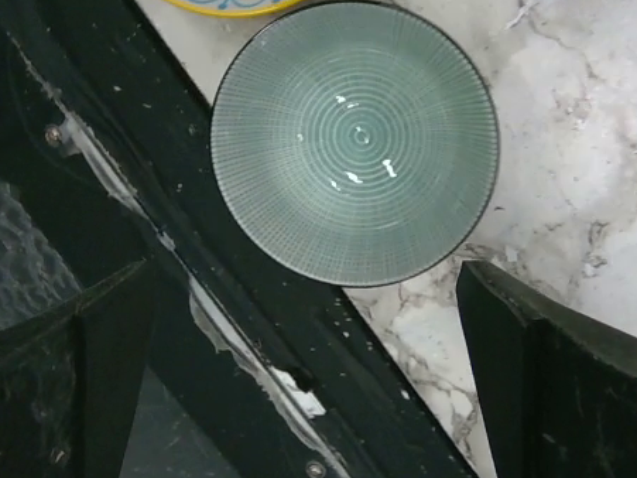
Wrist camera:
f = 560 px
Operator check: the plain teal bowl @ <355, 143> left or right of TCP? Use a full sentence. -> Relative to the end effector, the plain teal bowl @ <355, 143> falls on the right.
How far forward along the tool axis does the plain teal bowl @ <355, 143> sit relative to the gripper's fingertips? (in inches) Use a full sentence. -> The forward distance from the fingertips along the approach axis to the plain teal bowl @ <355, 143> is 4.2 inches.
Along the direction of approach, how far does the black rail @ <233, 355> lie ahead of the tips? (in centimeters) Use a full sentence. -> To be level with the black rail @ <233, 355>, the gripper must still advance 5.3 centimeters.
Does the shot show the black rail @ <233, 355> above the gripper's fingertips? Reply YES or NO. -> NO.
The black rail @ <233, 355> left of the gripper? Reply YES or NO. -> YES
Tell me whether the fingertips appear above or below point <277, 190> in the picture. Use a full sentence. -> In the picture, the fingertips are below point <277, 190>.
